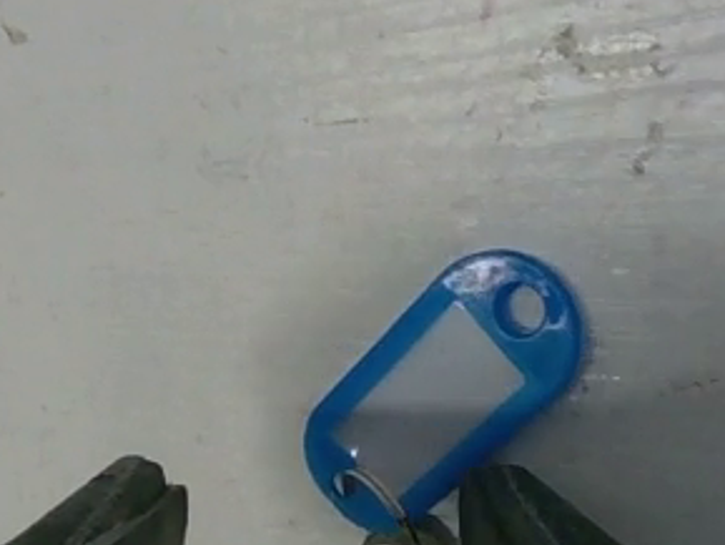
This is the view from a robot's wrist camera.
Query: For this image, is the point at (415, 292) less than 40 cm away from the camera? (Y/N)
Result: Y
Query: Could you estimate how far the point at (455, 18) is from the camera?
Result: 14.3 cm
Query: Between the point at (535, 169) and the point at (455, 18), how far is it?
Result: 2.2 cm
